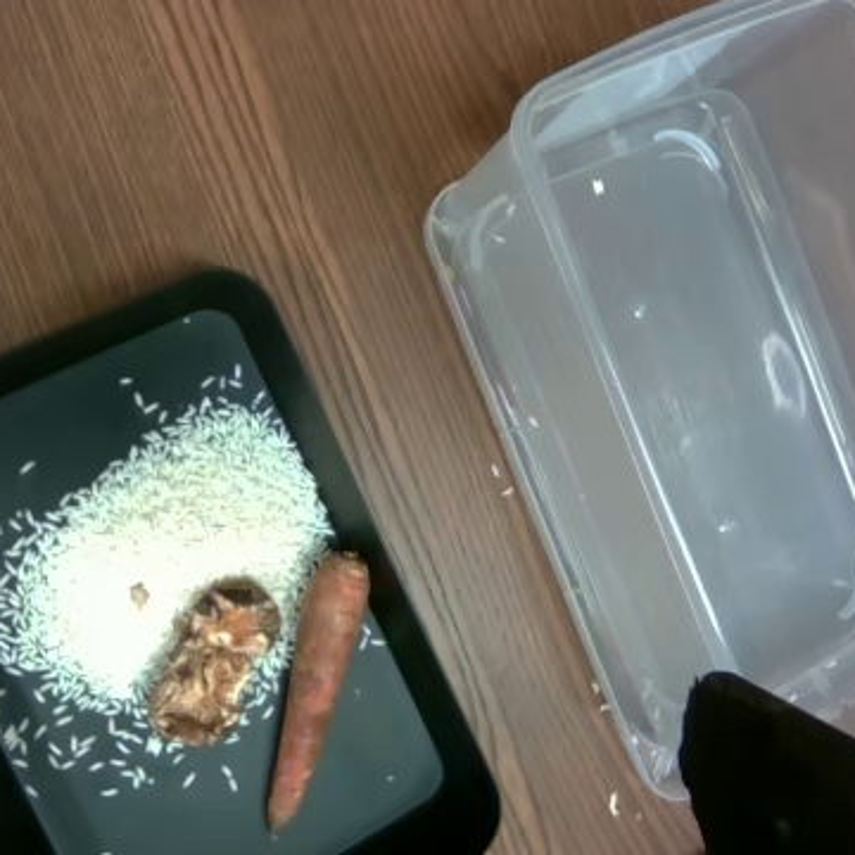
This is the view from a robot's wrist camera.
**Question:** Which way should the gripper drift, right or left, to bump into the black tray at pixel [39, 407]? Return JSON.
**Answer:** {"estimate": "left"}

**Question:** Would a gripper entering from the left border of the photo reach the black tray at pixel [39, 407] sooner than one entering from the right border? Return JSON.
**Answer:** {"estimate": "yes"}

